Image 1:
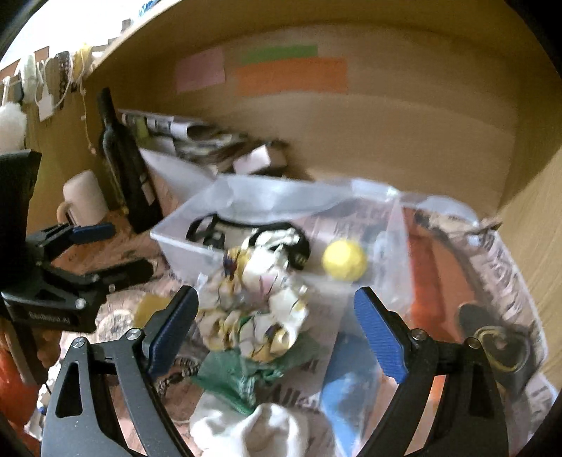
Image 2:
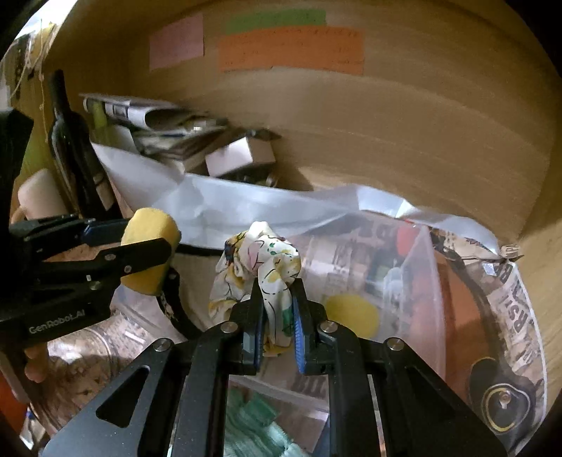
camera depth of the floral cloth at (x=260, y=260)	126 mm
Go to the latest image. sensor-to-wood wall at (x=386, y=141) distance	228 mm
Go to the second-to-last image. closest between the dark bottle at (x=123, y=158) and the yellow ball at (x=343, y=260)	The yellow ball
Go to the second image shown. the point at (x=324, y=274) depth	218 mm
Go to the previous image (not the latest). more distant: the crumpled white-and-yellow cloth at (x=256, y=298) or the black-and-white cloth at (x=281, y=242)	The black-and-white cloth
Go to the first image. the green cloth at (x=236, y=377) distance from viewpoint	113 mm
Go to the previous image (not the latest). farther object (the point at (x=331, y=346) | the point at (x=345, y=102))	The point at (x=345, y=102)
